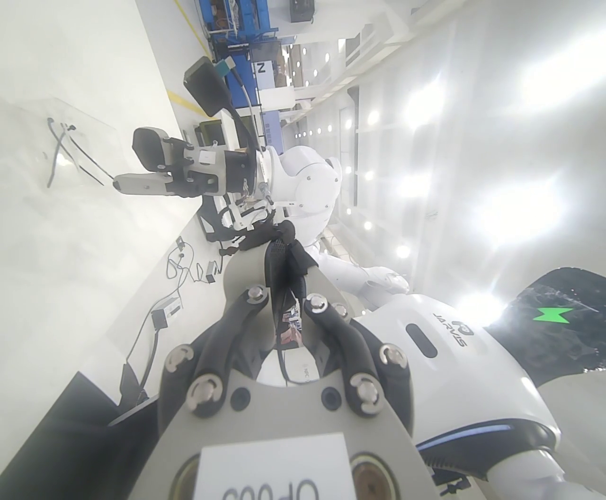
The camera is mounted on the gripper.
What's the depth to the small box located at (161, 317), in mm?
~1416 mm
distance pixel (145, 41) and the small box located at (161, 317)
Give it in mm.
~1413 mm
Tell me by how much pixel (134, 108) is farther from the camera than pixel (418, 417). Give it in mm.
~127 mm
Between pixel (145, 41) and pixel (507, 135), which is further from where the shot was taken?
pixel (507, 135)
Say the depth of pixel (345, 68). Give it in mm.
~5133 mm
quick q: pixel (78, 106) under 100 mm from the cam? Answer yes or no.
no
Tell me how far into the scene pixel (525, 155) sits, measured from the camera. Give it in mm.
~2877 mm
